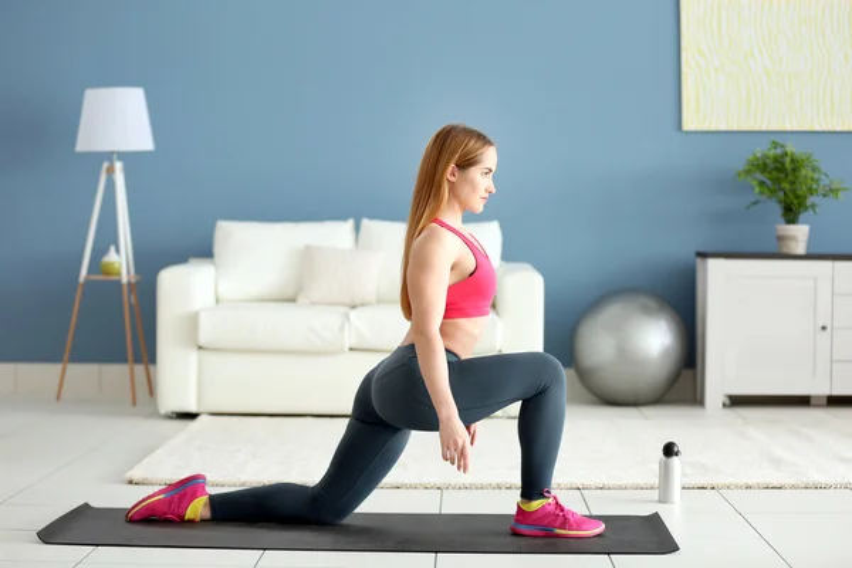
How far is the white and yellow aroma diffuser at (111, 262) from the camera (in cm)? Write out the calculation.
Edge pixels: (111, 244), (111, 276)
Physical span ≈ 15.1 cm
Span in pixels = 276 − 244 = 32 px
Focal length ≈ 1200 px
Depth = focal length × physical span ÷ span in pixels = 1200 × 15.1 ÷ 32 = 566.2 cm
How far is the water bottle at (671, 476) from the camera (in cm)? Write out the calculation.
Edge pixels: (670, 441), (669, 503)
Physical span ≈ 18.2 cm
Span in pixels = √((670 − 669)² + (503 − 441)²) = 62 px
Depth = focal length × physical span ÷ span in pixels = 1200 × 18.2 ÷ 62 = 352.3 cm
